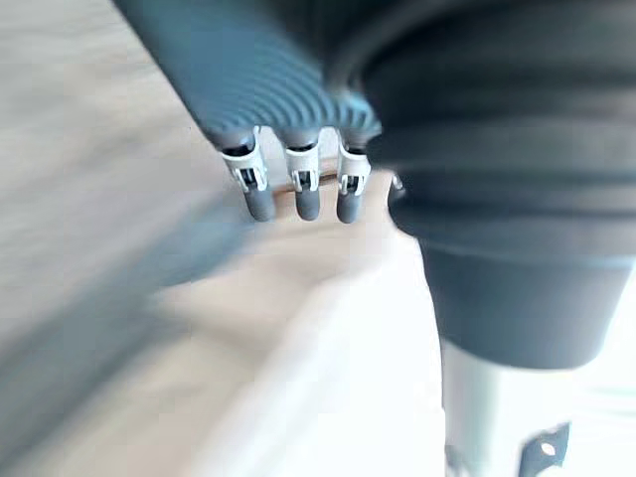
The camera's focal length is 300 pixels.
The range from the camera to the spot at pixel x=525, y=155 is 2 inches.
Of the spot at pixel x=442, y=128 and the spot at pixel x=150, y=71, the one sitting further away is the spot at pixel x=150, y=71.
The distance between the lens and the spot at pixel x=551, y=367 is 4 inches.
